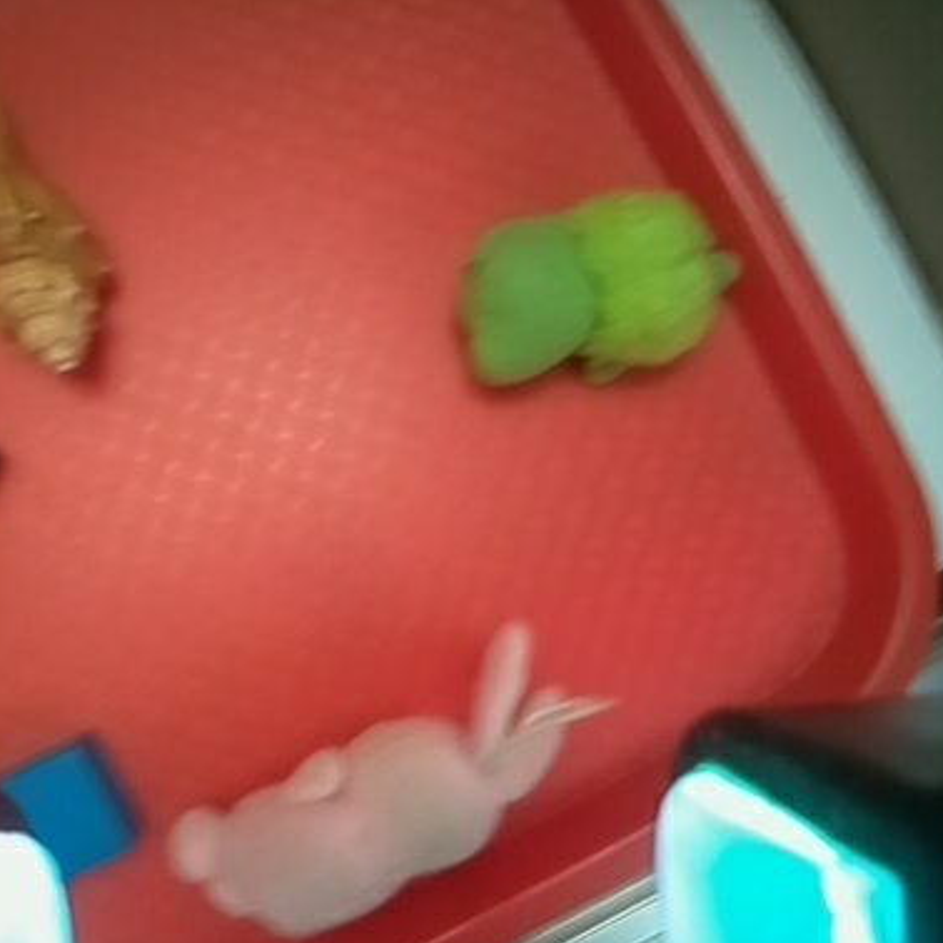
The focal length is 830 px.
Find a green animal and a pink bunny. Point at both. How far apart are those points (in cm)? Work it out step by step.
Green animal: pixel (594, 280), depth ≈ 18.9 cm
Pink bunny: pixel (367, 809), depth ≈ 18.0 cm
Offset across the image ≈ 13.0 cm
Depth offset = 18.9 - 18.0 = 0.9 cm
Straight-line distance = √(offset across the image² + depth offset²) = √(13.0² + 0.9²) = 13.0 cm
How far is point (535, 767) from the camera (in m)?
0.188
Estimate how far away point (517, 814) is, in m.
0.219
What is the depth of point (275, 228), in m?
0.216
